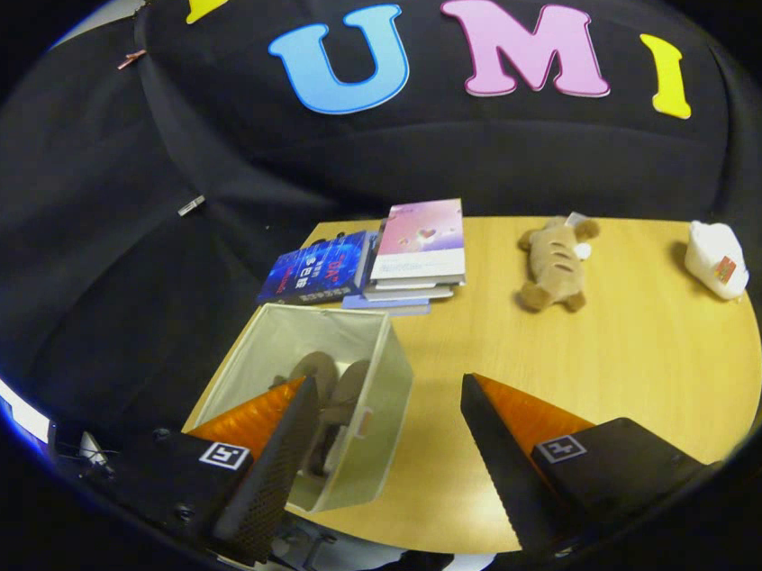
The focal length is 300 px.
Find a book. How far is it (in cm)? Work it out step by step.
Position in the image: (421, 260)
Edges: (378, 250), (463, 240)
Size in pixels = sqrt((463 - 378)^2 + (250 - 240)^2) = 86 px
Real size ≈ 15.9 cm
Depth = focal length * real size / size in pixels = 300 * 15.9 / 86 = 55.5 cm
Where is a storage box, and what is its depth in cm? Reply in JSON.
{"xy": [293, 332], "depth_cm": 42.8}
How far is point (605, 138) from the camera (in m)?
0.495
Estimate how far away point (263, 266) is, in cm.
105.9
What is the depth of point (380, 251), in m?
0.553
